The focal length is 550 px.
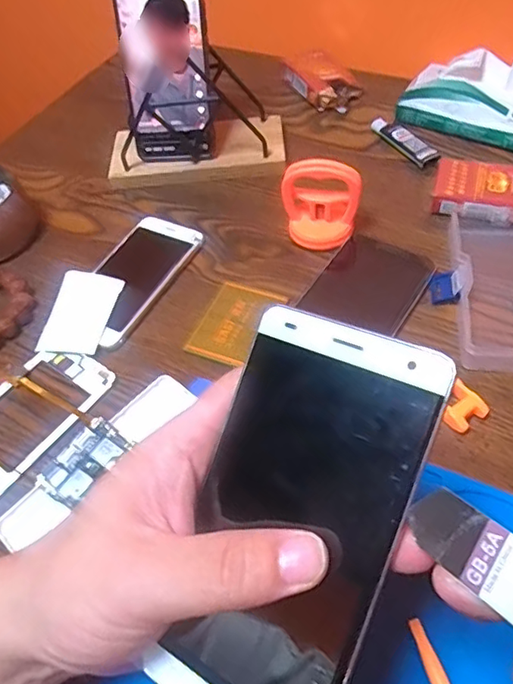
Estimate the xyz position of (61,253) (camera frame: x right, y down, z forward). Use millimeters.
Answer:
(-170, -77, 480)

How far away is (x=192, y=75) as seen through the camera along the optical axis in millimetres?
492

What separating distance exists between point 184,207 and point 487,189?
267mm

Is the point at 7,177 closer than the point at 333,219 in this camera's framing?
No

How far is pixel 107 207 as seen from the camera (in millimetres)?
529

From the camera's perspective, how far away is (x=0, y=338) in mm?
425

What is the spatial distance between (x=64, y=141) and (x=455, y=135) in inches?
18.61

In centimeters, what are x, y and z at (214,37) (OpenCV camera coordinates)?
(-5.0, -36.1, 65.4)

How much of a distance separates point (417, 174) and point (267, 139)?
145 mm

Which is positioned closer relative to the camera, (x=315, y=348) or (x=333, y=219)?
(x=315, y=348)

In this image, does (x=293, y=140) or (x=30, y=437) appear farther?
(x=293, y=140)

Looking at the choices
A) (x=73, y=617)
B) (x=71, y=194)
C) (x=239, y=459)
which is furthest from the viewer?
(x=71, y=194)

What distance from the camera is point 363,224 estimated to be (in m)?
0.479

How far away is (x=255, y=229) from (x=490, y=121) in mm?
247

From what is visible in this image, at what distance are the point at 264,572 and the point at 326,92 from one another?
1.730ft

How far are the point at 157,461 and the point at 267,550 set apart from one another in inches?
2.05

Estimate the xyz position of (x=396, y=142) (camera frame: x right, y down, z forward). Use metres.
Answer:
(0.136, -0.193, 0.532)

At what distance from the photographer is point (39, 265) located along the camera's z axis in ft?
1.578

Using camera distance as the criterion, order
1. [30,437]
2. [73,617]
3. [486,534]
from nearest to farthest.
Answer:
1. [486,534]
2. [73,617]
3. [30,437]

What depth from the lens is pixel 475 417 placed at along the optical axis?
0.357m

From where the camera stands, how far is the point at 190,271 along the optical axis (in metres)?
0.464

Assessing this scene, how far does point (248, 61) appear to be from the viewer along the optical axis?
0.638m

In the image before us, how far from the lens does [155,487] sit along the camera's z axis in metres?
0.190
